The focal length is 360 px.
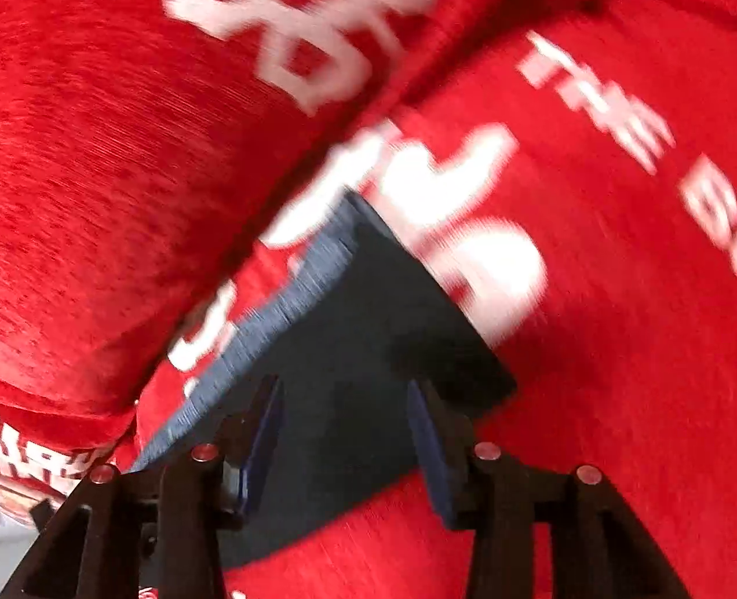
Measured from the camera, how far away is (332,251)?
20.9 cm

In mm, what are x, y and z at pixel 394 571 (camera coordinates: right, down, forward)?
(17, 153, 158)

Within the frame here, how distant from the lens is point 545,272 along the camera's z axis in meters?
0.14

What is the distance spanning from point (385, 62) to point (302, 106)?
0.06 m

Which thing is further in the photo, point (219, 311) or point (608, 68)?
point (219, 311)

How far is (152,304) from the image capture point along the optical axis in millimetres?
254

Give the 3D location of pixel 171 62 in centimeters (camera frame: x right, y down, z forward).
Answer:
(-9.4, -11.6, 12.6)

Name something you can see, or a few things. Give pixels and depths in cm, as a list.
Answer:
- pants (365, 340): 19.1 cm

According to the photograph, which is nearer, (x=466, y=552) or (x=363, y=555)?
(x=466, y=552)

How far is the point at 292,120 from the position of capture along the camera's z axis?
0.19 metres

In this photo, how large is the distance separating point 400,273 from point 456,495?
128 mm

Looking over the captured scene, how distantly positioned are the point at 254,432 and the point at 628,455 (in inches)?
5.69

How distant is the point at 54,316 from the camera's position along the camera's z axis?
20.8 cm

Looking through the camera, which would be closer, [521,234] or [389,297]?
[521,234]

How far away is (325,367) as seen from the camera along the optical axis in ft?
0.67

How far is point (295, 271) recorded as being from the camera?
230mm

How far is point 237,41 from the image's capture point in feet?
0.43

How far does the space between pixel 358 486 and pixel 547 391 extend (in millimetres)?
114
